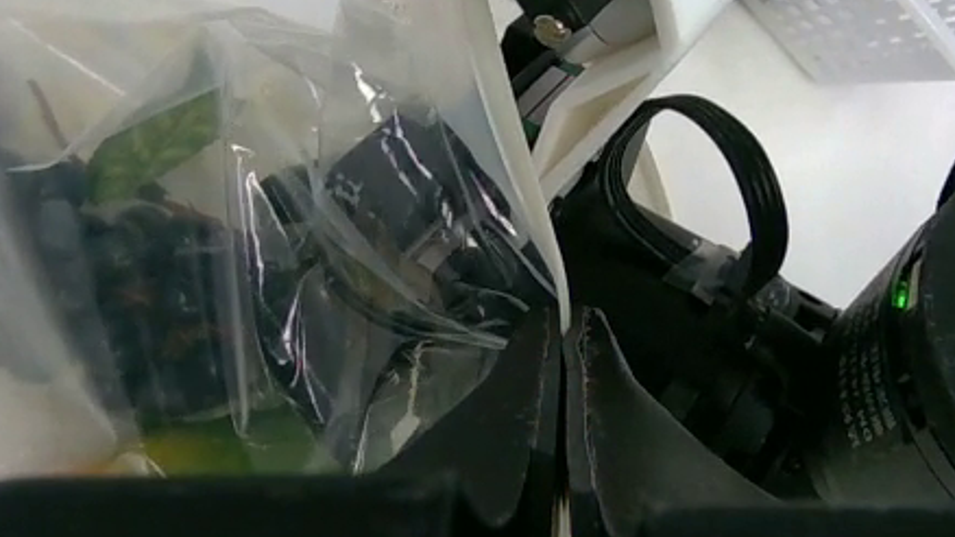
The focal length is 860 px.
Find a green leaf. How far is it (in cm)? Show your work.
Location: (147, 149)
Endpoints: (87, 186), (218, 107)
Apparent size = √((218 - 87)² + (186 - 107)²) = 153 px
True size ≈ 4.4 cm
Depth = focal length · true size / apparent size = 860 · 4.4 / 153 = 24.7 cm
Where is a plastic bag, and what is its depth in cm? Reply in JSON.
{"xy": [166, 232], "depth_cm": 24.3}
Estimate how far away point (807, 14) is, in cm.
42.7
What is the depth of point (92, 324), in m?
0.237
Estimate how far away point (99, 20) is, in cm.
27.8
